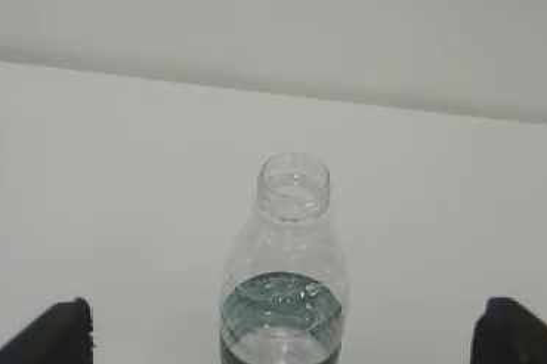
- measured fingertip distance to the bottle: 19.8 cm
